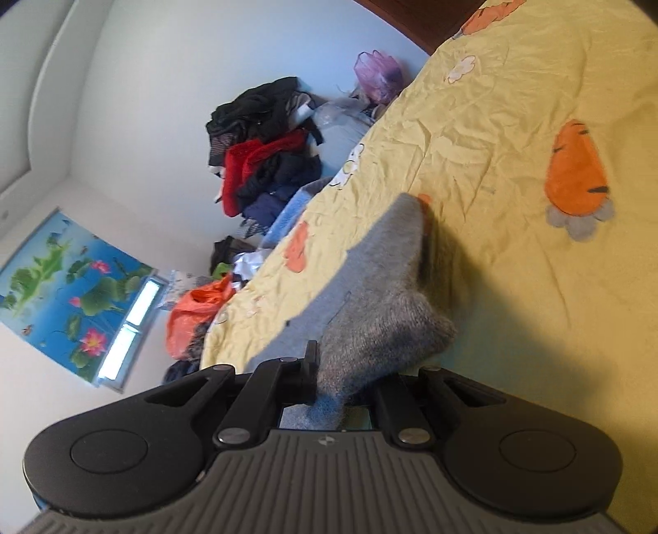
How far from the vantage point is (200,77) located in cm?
186.3

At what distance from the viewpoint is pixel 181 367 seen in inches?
44.32

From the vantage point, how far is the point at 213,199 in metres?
2.62

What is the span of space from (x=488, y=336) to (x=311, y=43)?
2296mm

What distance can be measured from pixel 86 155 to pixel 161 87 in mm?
1197

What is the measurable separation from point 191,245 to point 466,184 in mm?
3136

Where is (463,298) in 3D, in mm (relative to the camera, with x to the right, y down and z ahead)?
(95, 16, 196)

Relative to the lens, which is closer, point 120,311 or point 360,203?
point 360,203

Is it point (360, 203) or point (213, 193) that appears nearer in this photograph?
point (360, 203)

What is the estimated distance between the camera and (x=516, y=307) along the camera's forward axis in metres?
0.15

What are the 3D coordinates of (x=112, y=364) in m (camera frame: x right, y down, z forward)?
(-1.595, 0.678, 1.812)

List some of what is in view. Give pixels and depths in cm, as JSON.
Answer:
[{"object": "orange bag", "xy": [198, 312], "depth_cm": 104.5}, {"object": "bedspread", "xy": [514, 136], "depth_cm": 20.9}]

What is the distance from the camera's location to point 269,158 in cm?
163.3

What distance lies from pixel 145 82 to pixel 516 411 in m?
2.85

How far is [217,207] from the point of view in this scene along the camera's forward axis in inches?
105.68

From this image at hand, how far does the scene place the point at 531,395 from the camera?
0.12 meters

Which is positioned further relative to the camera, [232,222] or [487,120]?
[232,222]

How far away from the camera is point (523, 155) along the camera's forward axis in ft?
0.63
